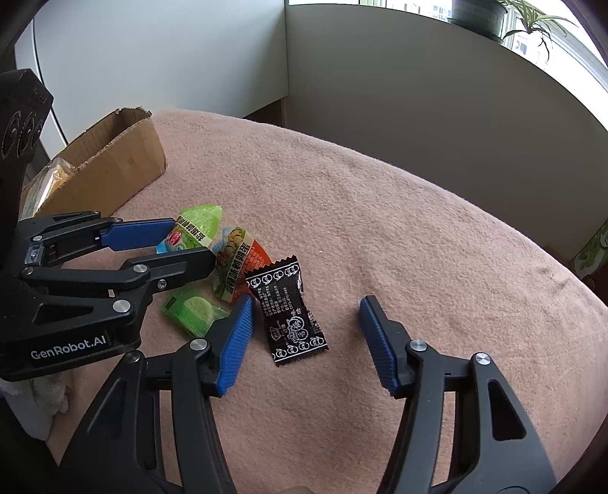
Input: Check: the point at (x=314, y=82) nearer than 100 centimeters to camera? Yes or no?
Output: Yes
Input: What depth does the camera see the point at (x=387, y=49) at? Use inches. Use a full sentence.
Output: From the lens, the point at (x=387, y=49) is about 15.6 inches away.
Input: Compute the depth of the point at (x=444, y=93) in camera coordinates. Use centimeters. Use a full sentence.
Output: The camera is separated from the point at (x=444, y=93) by 39.6 centimeters.
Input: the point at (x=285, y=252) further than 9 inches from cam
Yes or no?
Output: No
